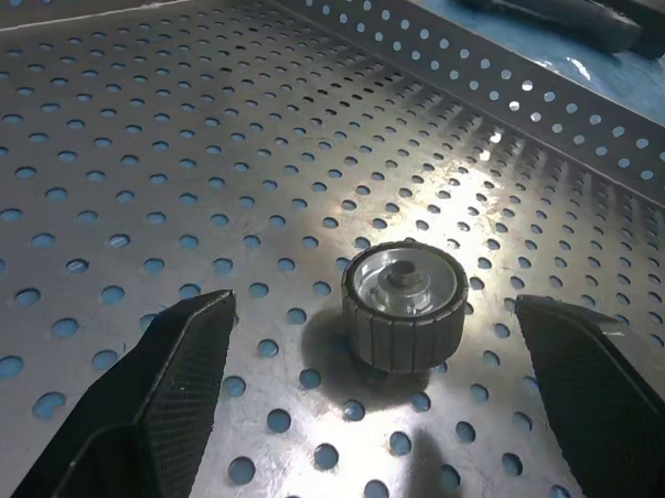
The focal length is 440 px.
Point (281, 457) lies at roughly 0.110 m from the camera.
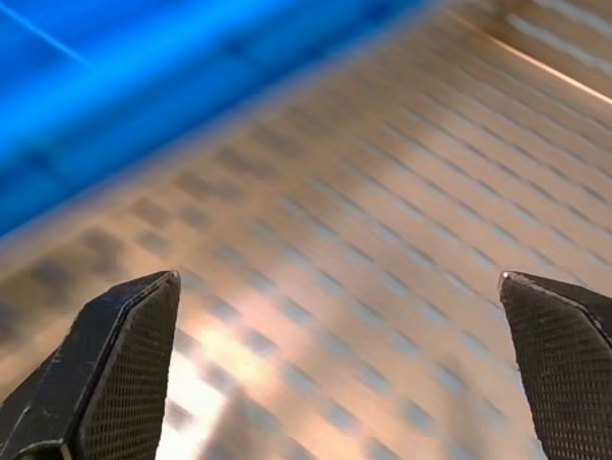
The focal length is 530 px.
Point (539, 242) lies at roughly 0.199 m from the camera.
